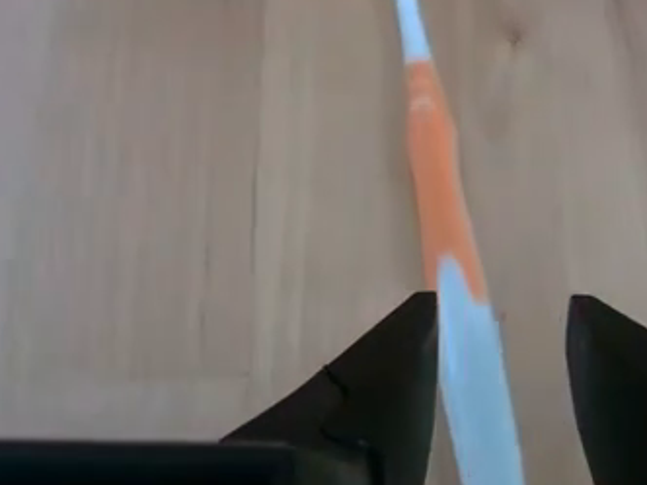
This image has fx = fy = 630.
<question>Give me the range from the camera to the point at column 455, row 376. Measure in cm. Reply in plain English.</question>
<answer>Its depth is about 13.0cm.</answer>
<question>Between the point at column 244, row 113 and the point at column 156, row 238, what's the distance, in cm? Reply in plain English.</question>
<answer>3.5cm or so.</answer>
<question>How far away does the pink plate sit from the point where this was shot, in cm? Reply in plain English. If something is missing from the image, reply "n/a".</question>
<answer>n/a</answer>
